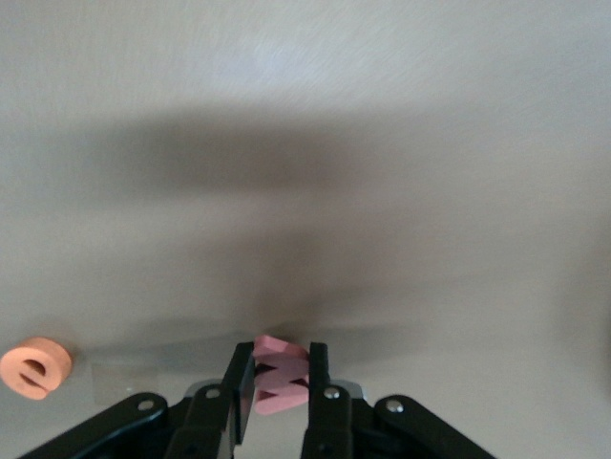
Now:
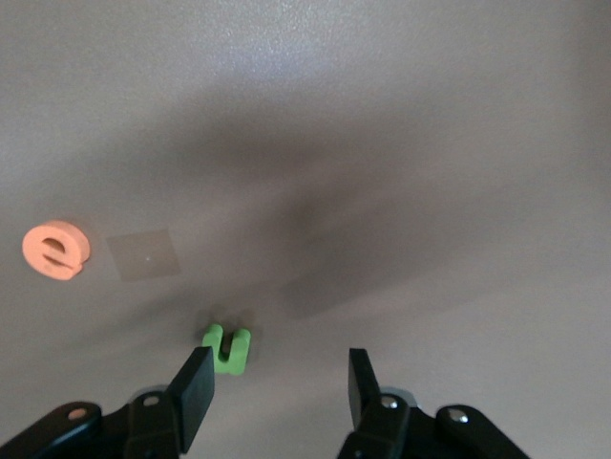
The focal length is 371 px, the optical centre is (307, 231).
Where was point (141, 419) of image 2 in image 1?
on the gripper
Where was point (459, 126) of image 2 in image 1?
[446, 335]
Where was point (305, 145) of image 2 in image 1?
[308, 324]
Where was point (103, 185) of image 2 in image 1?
[103, 318]
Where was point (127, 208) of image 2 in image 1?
[121, 342]
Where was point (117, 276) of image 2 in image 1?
[92, 398]
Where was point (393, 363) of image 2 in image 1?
out of view
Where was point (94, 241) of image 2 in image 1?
[77, 363]
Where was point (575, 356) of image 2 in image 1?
out of view
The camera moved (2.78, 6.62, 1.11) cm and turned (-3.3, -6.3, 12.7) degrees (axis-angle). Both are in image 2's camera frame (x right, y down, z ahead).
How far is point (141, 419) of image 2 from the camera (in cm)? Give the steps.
Same point in image 1: it moves with the camera, so can't triangulate
Depth by eye ≈ 10.5 cm
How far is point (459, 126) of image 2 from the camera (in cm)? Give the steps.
Same point in image 1: (446, 335)
Lens distortion: small
With the camera's turn undone = (446, 335) rotated by (3.3, 6.3, -12.7) degrees = (511, 278)
Disparity in y = 278 - 126 = 152 px
Pixels from centre = 278 - 231 = 47 px
Depth = (focal length · move down - pixels from centre · move ahead) / disparity = (371 · 6.62 - 47 · 1.11) / 152 = (2456.02 - 52.17) / 152 = 2403.85 / 152 = 15.8 cm
